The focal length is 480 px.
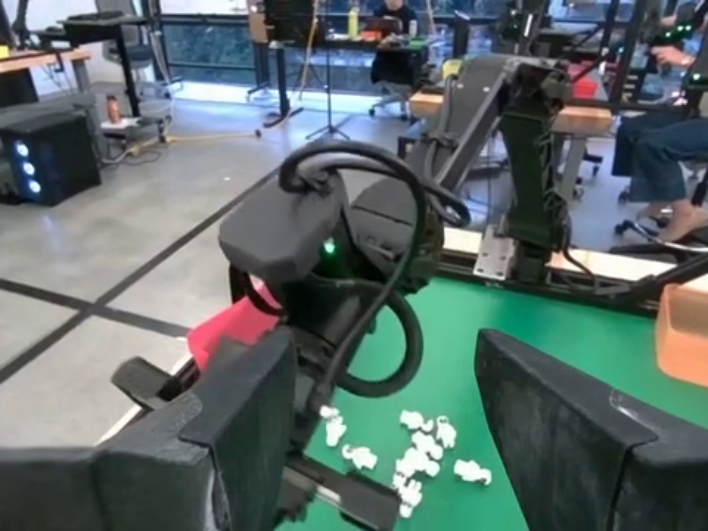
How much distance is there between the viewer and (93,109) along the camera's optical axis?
276.0 centimetres

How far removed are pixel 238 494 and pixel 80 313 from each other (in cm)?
198.8

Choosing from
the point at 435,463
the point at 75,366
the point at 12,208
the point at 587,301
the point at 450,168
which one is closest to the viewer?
the point at 450,168

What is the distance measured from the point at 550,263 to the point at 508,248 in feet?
0.242

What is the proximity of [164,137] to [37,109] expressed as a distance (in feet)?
3.322

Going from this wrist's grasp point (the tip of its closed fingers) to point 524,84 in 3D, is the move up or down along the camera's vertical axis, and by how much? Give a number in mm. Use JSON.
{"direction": "up", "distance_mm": 204}

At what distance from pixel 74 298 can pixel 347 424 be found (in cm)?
171.3

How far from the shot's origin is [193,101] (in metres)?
4.364

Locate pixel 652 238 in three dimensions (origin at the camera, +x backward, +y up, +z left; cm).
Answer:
(-249.1, 14.1, -153.9)

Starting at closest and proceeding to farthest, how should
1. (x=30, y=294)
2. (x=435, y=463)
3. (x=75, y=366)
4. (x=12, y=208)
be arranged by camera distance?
(x=435, y=463)
(x=75, y=366)
(x=30, y=294)
(x=12, y=208)

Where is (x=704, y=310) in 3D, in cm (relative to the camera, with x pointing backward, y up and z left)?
(-66.1, -6.2, -47.9)

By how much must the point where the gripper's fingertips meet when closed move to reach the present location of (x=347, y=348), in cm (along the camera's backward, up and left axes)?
(-15.6, -2.6, 1.1)

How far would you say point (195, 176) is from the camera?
9.671ft

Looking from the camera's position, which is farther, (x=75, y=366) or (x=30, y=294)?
(x=30, y=294)

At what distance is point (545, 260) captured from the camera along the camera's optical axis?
2.461ft

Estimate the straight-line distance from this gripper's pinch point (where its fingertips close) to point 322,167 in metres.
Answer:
0.161

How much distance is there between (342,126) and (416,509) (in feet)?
12.208

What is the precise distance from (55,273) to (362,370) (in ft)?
6.182

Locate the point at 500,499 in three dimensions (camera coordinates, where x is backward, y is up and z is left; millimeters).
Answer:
(-456, -223, -140)

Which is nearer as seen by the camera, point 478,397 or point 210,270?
point 478,397

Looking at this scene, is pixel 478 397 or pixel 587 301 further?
pixel 587 301

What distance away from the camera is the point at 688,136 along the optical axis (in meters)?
2.188

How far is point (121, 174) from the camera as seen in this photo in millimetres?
2900

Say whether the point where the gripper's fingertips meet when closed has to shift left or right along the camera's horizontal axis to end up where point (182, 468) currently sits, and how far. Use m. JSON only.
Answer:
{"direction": "left", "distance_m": 0.026}

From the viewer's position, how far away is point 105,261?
2.089 metres

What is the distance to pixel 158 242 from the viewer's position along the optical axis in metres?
2.259

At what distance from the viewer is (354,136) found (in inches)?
146.79
